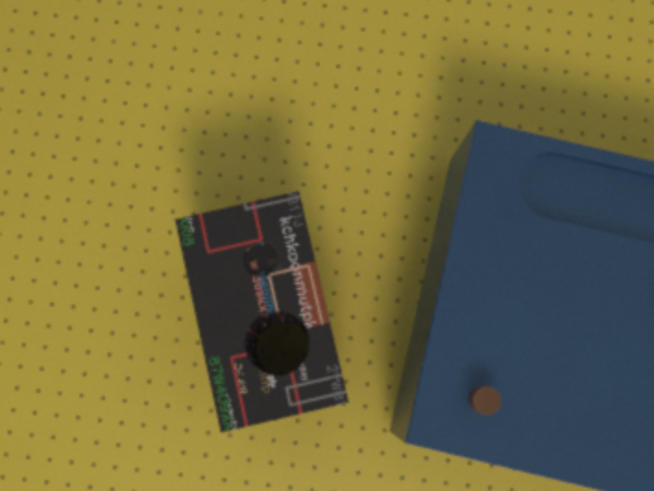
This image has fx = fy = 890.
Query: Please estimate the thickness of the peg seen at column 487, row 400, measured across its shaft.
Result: 10mm
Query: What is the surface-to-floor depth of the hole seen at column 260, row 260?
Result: 4mm
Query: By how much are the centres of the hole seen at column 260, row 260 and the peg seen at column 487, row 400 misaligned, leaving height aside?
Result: 95mm
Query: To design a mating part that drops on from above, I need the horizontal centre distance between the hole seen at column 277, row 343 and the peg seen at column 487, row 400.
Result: 77mm
